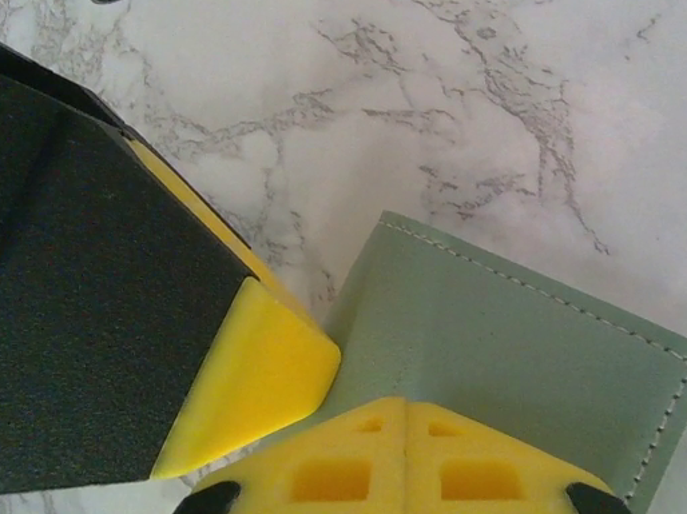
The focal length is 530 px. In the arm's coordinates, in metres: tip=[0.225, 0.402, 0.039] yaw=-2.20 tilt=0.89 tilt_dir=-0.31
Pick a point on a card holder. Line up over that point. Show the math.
Card holder: at (536, 343)
Going straight down, the gripper lands at: (450, 434)
Gap right in the image ≈ 0.024 m
Gap up in the image ≈ 0.015 m
Image right, in the arm's axes = (cos(yaw), sin(yaw)) = (cos(-2.20), sin(-2.20)) = (-0.589, -0.808)
Image up, in the arm's axes = (-sin(yaw), cos(yaw)) = (0.808, -0.589)
Move = gap right × image right + gap up × image up = 0.024 × (-0.589, -0.808) + 0.015 × (0.808, -0.589) = (-0.002, -0.028) m
Goal = tip + move = (0.225, 0.402) + (-0.002, -0.028) = (0.223, 0.374) m
Length of the move = √((-0.002)² + (-0.028)²) = 0.028 m
Lined up before the move (within 0.02 m)? 0.028 ≥ 0.02, so no
